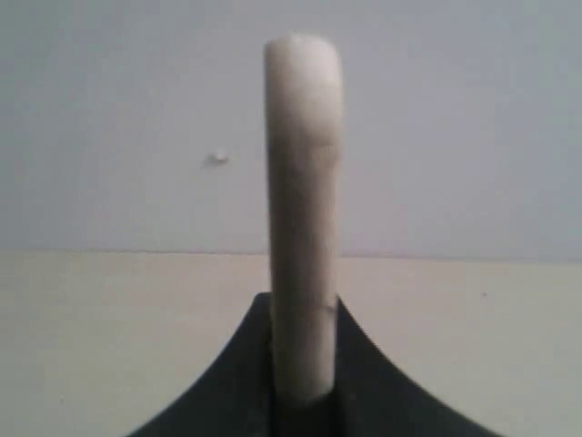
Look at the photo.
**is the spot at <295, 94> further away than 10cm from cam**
no

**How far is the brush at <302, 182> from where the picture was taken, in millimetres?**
64mm or so.

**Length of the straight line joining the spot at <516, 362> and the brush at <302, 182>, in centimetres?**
Around 38.0cm.

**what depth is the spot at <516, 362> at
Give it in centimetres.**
Around 36.9cm.

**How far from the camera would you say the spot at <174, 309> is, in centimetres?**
Depth: 46.4cm.

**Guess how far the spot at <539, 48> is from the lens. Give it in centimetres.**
I'd say 39.9cm.

